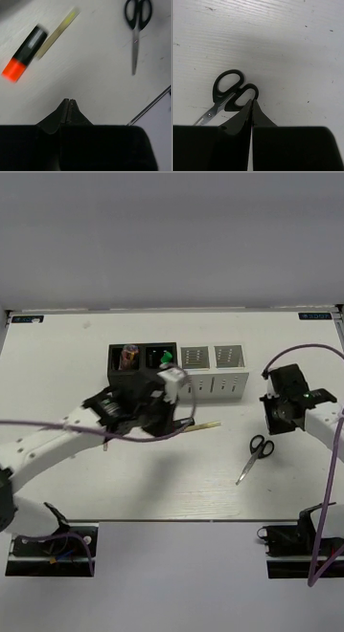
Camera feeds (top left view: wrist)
the surface at (35, 54) depth value = 0.24 meters
farther from camera (the thin yellowish stick at (56, 32) vs the surface at (125, 119)) = the surface at (125, 119)
the surface at (76, 105)-to-surface at (41, 85) depth gap = 0.14 meters
the orange cap at (24, 53) distance from viewpoint = 0.23 meters
estimated 3D distance, the thin yellowish stick at (56, 32) to the orange cap at (24, 53) = 0.07 meters
the surface at (30, 25) minus the surface at (150, 149) depth = 0.20 meters
